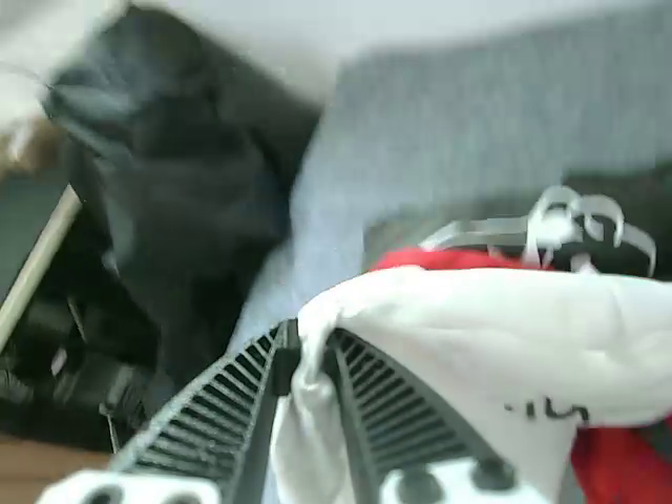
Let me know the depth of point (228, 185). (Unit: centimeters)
Estimated at 47.7cm.
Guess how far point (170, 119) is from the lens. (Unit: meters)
Roughly 0.486m from the viewpoint.
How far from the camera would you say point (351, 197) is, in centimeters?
I'd say 49.2cm.
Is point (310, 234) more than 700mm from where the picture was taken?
no
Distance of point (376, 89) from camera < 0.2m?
no
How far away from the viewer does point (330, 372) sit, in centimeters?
Roughly 12.0cm.
